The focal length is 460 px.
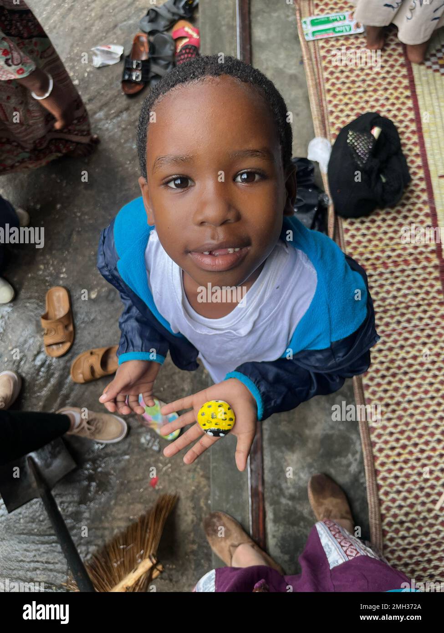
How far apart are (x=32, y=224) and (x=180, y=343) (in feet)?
5.17

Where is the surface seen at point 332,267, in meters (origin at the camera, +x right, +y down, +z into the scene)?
(0.26, -0.11, 1.07)

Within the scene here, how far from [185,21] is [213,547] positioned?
9.15 feet

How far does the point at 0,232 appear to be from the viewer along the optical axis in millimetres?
2355

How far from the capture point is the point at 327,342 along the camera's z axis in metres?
1.09

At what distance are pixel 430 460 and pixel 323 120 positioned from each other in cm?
168

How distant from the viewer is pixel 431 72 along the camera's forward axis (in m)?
2.30

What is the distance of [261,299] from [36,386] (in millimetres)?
1694

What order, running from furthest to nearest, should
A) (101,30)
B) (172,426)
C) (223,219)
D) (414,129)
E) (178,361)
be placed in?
(101,30) → (414,129) → (178,361) → (172,426) → (223,219)

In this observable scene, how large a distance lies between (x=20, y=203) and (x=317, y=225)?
65.7 inches

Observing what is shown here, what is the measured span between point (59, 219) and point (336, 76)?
65.1 inches

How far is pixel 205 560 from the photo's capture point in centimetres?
204

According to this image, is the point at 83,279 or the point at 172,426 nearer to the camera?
the point at 172,426

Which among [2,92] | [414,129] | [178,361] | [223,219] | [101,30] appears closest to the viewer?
[223,219]

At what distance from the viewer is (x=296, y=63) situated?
96.3 inches

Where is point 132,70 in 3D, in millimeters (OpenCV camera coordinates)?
(-508, -1393, 2590)

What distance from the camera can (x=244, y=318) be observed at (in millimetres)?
1076

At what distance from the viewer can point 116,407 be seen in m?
1.40

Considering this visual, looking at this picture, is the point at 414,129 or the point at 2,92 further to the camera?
the point at 414,129

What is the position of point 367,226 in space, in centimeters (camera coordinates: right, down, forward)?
(69, -43, 217)

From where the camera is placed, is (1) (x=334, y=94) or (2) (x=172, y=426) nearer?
(2) (x=172, y=426)

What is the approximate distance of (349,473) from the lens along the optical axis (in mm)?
1993

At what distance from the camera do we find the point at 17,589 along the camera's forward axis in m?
2.06
